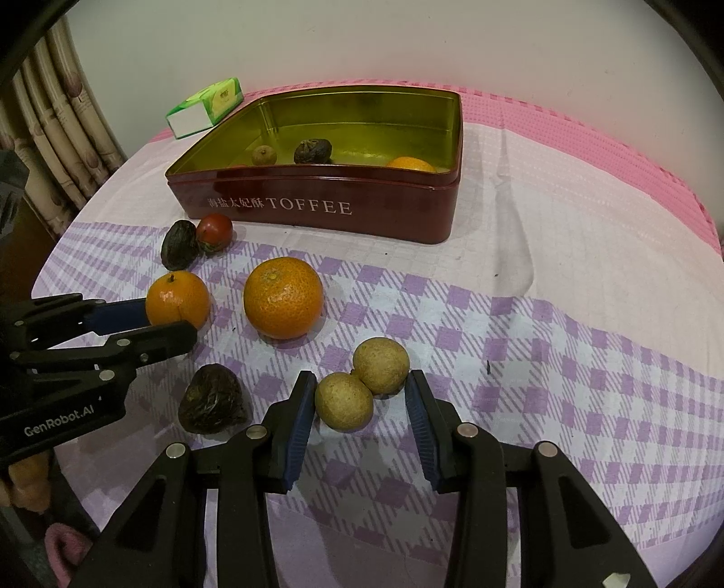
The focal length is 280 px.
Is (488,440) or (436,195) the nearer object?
(488,440)

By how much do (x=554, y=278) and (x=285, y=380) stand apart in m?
0.169

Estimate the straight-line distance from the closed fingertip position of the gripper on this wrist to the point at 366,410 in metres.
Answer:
0.021

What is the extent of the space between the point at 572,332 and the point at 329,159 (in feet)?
0.781

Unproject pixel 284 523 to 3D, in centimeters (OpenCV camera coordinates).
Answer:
(-3.5, 10.1, 9.8)

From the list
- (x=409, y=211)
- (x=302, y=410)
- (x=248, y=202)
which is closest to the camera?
(x=302, y=410)

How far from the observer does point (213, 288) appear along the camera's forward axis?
6.68 inches

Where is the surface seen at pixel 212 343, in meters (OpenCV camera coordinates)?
(-0.087, 0.022, 0.149)

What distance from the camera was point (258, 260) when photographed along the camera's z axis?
177mm

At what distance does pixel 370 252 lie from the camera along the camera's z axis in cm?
17.0

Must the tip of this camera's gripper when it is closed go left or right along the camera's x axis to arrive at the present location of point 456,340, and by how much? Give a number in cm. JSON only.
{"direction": "right", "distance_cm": 4.8}

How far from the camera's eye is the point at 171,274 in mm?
139

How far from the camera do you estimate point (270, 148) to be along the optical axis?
221 millimetres

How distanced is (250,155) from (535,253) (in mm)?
292

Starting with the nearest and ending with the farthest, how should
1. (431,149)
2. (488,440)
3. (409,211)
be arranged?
(488,440) < (409,211) < (431,149)

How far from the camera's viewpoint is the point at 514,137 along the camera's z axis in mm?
240

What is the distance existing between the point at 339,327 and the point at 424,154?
18.3 cm

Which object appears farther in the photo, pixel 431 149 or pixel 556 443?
pixel 431 149

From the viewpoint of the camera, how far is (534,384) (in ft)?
0.356

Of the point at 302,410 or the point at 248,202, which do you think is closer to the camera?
the point at 302,410

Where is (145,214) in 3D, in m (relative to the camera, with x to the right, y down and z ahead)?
(-0.250, -0.108, 0.241)

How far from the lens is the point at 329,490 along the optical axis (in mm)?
106

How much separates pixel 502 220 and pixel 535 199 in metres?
0.052

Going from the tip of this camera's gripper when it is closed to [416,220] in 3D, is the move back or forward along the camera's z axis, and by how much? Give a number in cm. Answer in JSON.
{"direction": "forward", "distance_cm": 2.7}

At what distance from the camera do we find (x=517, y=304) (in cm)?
13.4

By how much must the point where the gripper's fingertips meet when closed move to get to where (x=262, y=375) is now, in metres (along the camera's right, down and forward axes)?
(-0.052, -0.001, 0.007)
